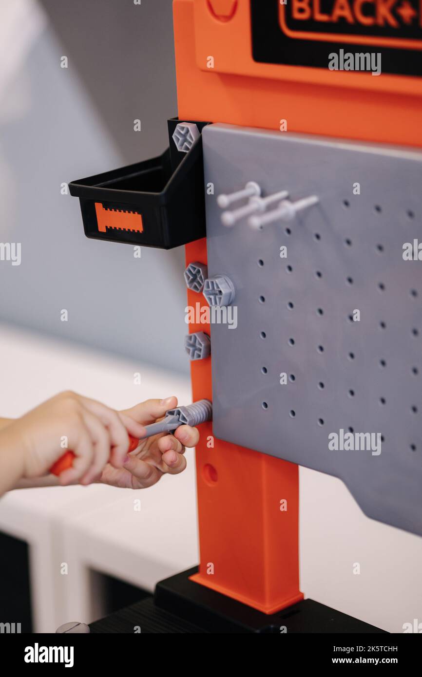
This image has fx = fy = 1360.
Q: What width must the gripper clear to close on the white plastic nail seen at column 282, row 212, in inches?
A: It's about 0.5 in across.
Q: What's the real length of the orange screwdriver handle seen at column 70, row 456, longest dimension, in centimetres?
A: I'd say 7.0 cm.
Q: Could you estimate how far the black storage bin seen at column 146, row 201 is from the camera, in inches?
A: 41.9 in, roughly.
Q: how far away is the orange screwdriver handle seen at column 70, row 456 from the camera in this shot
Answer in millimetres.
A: Depth: 1039 mm.
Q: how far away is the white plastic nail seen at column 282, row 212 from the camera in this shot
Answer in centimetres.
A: 99.3 cm or so.
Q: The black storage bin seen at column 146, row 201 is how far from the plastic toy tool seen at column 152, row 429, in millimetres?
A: I'd say 188 mm.
